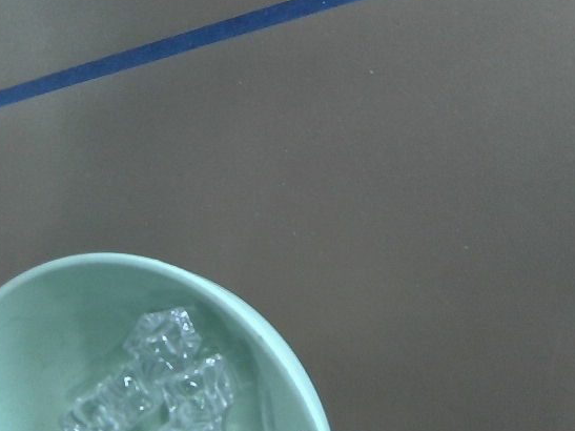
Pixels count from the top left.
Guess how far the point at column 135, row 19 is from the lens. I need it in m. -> 0.259 m.
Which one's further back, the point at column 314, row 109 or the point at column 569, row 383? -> The point at column 314, row 109.
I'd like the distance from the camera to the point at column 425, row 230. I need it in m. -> 0.208 m.
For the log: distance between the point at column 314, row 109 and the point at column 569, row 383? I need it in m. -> 0.154 m.
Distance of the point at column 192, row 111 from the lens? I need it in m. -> 0.246 m.
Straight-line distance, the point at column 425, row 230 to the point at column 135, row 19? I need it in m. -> 0.188 m.
